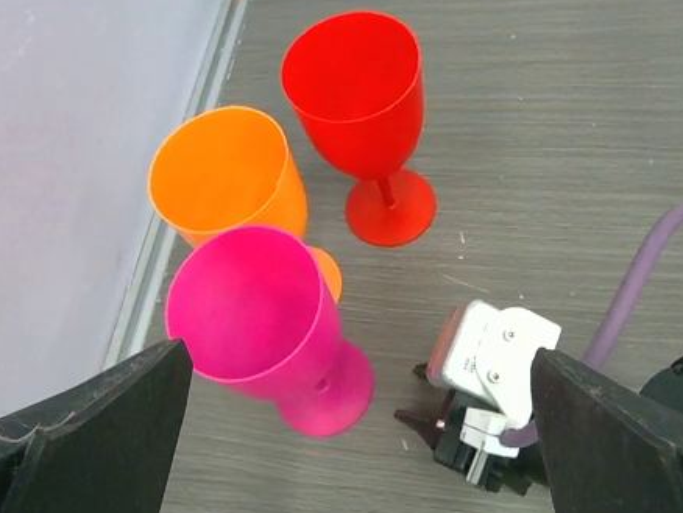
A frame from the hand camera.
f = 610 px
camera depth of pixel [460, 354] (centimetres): 25.8
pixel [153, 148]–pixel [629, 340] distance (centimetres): 46.2
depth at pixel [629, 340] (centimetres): 41.5
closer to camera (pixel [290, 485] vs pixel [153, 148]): pixel [290, 485]
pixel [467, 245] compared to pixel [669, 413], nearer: pixel [669, 413]
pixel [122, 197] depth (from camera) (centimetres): 56.9
